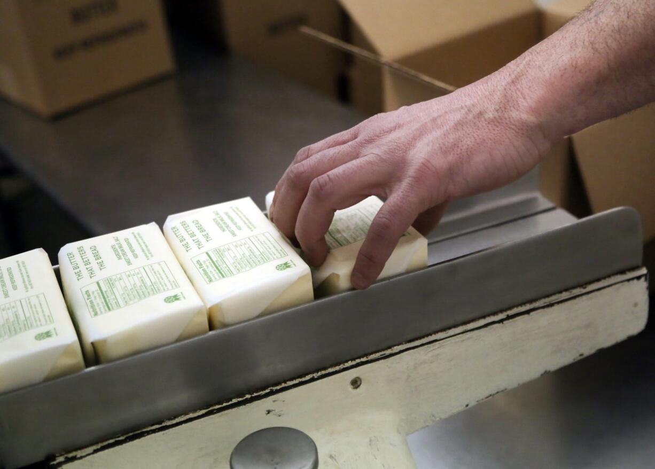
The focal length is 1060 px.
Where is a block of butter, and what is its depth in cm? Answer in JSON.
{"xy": [351, 243], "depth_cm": 62.0}
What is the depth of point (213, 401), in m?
0.58
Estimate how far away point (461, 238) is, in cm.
69.7
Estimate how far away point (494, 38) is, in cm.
84.8
